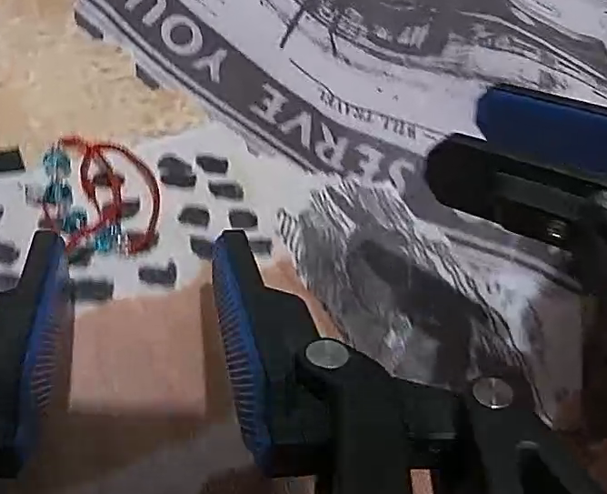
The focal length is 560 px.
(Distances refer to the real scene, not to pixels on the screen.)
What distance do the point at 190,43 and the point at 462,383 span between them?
0.150 m

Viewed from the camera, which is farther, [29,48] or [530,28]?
[530,28]

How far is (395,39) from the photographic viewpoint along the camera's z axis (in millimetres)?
227

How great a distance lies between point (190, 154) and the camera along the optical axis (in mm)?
172

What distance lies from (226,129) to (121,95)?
0.037m

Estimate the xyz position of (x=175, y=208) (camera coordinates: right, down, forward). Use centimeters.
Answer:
(-3.7, -1.1, 16.1)

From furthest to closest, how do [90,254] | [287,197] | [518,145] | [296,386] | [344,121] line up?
[344,121] > [287,197] > [518,145] > [90,254] > [296,386]

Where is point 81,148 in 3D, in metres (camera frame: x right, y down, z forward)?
(-0.065, -0.028, 0.152)

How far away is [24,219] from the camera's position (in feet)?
0.448

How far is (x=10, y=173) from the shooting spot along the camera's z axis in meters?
0.138

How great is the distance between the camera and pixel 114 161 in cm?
15.7

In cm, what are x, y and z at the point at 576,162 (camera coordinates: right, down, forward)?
(8.4, -1.9, 15.3)

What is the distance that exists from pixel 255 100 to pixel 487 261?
10.0 cm

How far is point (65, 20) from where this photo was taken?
0.158 meters

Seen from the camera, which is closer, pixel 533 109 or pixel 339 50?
pixel 533 109

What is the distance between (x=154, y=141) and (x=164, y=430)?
8.8cm

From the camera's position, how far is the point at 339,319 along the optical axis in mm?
172

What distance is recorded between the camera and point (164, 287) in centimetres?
14.8

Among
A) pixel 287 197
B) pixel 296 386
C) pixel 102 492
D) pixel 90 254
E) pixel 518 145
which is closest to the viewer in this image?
pixel 296 386

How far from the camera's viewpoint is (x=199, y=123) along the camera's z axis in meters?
0.178

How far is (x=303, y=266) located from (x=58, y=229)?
7.4 cm

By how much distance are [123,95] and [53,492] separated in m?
0.120

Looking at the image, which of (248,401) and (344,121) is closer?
(248,401)
